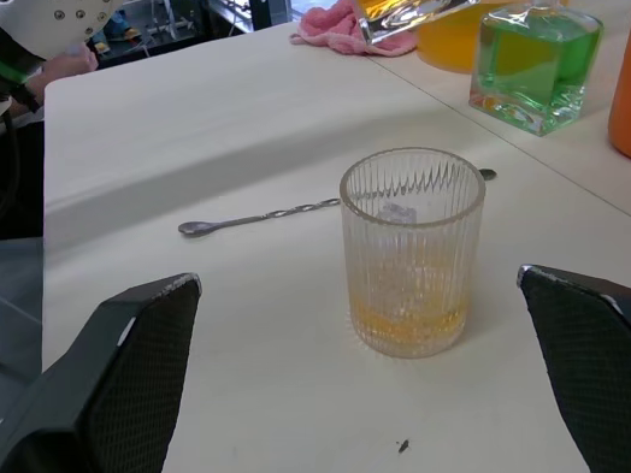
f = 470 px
The camera sees the liquid seen at <536, 60> at a depth of 0.394 m.
A grasp on the liquid seen at <536, 60> requires a jaw opening of about 0.098 m.
